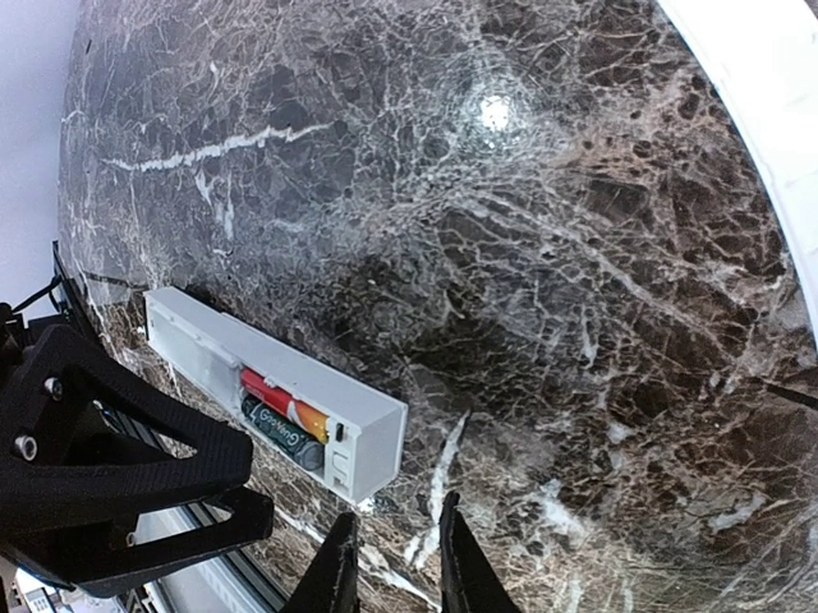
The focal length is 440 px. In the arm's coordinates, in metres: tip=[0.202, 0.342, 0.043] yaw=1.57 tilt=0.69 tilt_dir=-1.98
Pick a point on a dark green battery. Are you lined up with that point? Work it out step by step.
Dark green battery: pixel (290, 439)
Going straight down, the gripper lands at: (468, 470)
Gap right in the picture ≈ -0.048 m
Gap up in the picture ≈ 0.005 m
Picture right, in the arm's axes = (cos(yaw), sin(yaw)) = (cos(1.57), sin(1.57)) = (0.001, 1.000)
Picture up, in the arm's axes = (-sin(yaw), cos(yaw)) = (-1.000, 0.001)
Move = gap right × picture right + gap up × picture up = -0.048 × (0.001, 1.000) + 0.005 × (-1.000, 0.001) = (-0.005, -0.048) m
Target = tip + move = (0.202, 0.342) + (-0.005, -0.048) = (0.197, 0.294) m
Length of the move = √((-0.005)² + (-0.048)²) = 0.048 m
Lined up (within 0.02 m)? 0.048 ≥ 0.02, so no
